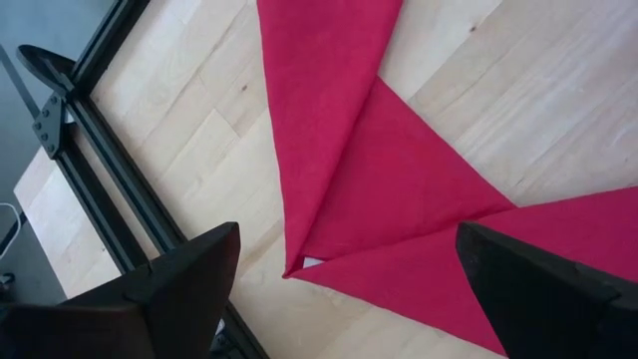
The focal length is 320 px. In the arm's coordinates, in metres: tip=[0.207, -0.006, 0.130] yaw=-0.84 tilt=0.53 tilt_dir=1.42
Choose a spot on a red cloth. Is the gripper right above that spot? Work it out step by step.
Red cloth: pixel (382, 188)
Spot straight below the gripper: (402, 217)
Gap right in the image ≈ -0.014 m
Gap up in the image ≈ 0.022 m
Image right, in the arm's axes = (cos(yaw), sin(yaw)) = (cos(-0.84), sin(-0.84)) = (0.667, -0.745)
Image up, in the arm's axes = (-sin(yaw), cos(yaw)) = (0.745, 0.667)
Move = gap right * image right + gap up * image up = -0.014 * (0.667, -0.745) + 0.022 * (0.745, 0.667) = (0.007, 0.025) m
Goal = tip + move = (0.207, -0.006) + (0.007, 0.025) = (0.214, 0.019) m
Length of the move = sqrt(0.007^2 + 0.025^2) = 0.026 m
Lined up (within 0.02 m)? 0.026 >= 0.02, so no
